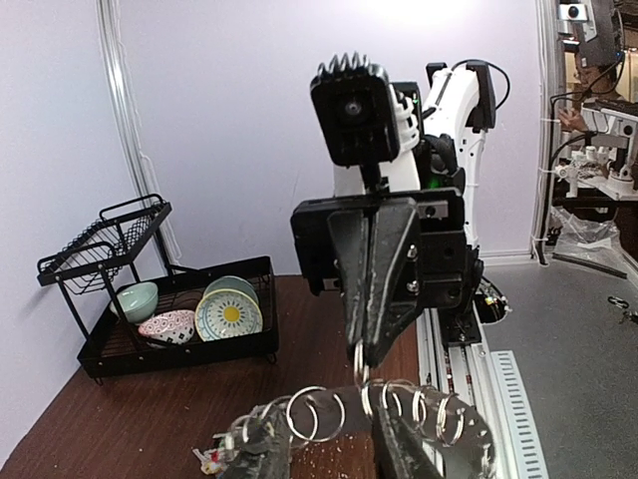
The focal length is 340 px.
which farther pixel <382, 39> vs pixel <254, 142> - Pixel <254, 142>.
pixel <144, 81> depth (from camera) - 71 cm.
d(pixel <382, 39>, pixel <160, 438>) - 84 cm.
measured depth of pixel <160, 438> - 42 cm.
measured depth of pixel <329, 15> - 59 cm.
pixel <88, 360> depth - 50 cm.
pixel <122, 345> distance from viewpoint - 61 cm.
